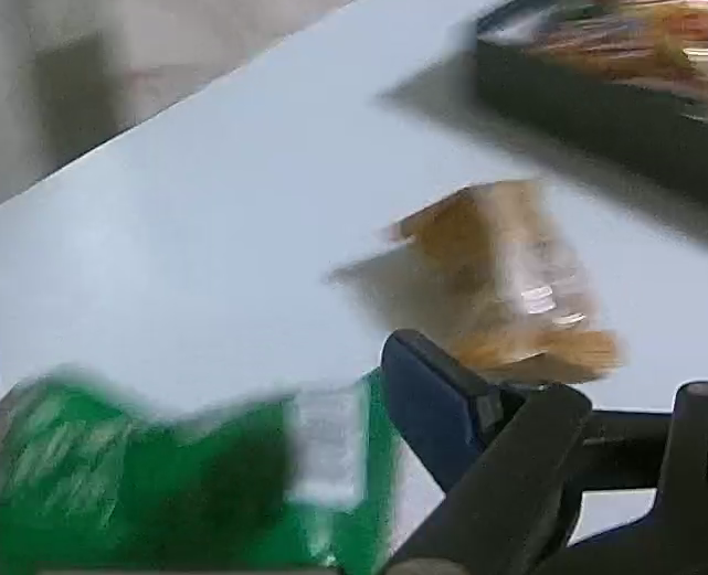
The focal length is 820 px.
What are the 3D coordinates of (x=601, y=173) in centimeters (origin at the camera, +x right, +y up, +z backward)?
(11.5, 4.8, -36.3)

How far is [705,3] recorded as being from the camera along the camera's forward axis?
0.370 meters

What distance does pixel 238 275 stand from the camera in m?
0.312

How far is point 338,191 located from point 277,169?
0.032 m

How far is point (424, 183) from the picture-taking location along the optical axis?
14.07 inches

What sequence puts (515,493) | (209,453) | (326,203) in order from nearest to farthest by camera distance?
1. (515,493)
2. (209,453)
3. (326,203)

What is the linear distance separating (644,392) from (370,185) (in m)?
0.152

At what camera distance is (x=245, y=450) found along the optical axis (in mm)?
178

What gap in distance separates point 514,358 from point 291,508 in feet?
0.369

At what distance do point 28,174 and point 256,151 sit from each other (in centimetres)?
15.2

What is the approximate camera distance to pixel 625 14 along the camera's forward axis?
37.1cm

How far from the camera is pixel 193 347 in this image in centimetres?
28.3

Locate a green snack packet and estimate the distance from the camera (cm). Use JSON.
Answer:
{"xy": [178, 488], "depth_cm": 17.1}

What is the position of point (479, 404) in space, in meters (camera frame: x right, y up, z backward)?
(0.018, -0.016, -0.112)

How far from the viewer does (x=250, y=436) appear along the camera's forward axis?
0.181m

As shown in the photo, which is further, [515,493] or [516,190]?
[516,190]

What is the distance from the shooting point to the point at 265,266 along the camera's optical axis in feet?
1.034
